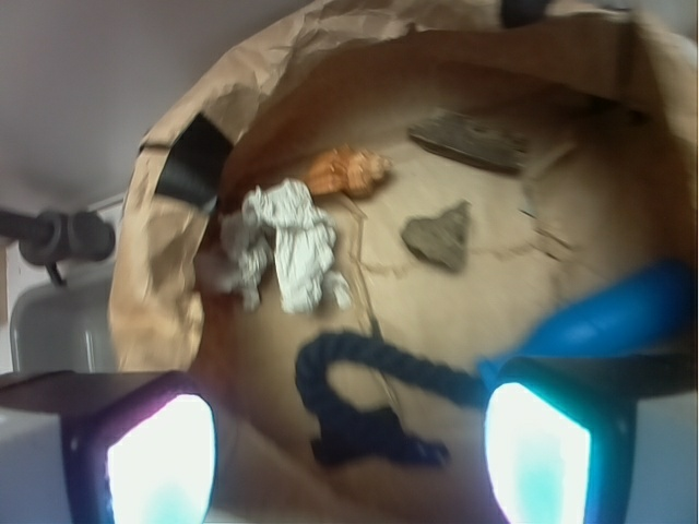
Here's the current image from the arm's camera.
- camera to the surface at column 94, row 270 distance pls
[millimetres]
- Roughly 278 millimetres
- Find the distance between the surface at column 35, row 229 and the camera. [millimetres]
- Roughly 245 millimetres
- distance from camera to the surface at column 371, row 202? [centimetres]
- Roughly 20.9 centimetres
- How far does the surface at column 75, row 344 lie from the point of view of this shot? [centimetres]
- Roughly 29.4 centimetres
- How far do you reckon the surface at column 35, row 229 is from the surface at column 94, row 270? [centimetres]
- Roughly 5.1 centimetres
